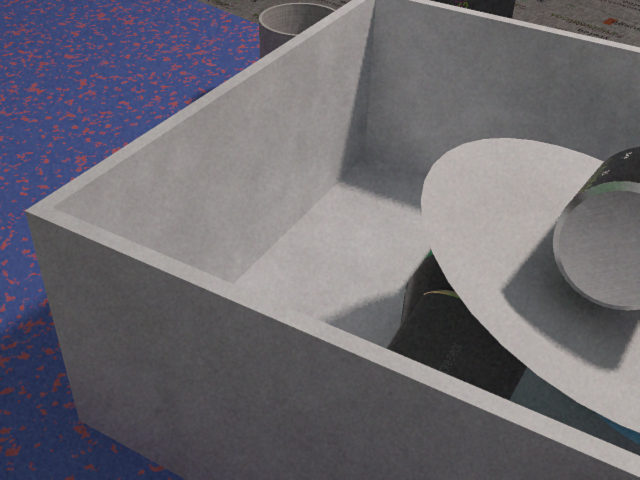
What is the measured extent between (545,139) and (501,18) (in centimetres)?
11.0

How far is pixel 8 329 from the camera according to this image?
1.860 ft

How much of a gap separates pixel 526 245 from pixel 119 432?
0.28 metres

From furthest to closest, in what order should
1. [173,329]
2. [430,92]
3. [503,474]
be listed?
[430,92] > [173,329] > [503,474]

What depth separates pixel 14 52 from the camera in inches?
37.18

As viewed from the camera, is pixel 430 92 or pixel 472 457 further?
pixel 430 92

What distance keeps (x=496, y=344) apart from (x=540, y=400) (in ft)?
0.41

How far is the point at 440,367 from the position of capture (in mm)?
414

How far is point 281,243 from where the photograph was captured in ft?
2.14

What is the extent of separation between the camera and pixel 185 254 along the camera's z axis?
532 mm

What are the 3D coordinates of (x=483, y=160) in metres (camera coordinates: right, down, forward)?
(0.111, -0.054, 0.518)

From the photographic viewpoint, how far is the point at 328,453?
1.229 feet

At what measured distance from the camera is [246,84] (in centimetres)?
52.9

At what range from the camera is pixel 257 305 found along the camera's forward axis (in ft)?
1.14

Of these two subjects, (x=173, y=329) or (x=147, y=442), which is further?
(x=147, y=442)

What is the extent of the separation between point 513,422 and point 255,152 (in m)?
0.33

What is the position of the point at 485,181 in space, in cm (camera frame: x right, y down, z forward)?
(11.1, -3.9, 51.1)

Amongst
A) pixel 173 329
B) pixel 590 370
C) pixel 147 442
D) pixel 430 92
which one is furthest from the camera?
pixel 430 92

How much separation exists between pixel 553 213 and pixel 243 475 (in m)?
0.27

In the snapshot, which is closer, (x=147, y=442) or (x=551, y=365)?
(x=551, y=365)

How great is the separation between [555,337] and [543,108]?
275mm

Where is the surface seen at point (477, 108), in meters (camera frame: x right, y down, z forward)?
(0.139, -0.116, 0.675)

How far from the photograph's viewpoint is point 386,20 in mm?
674
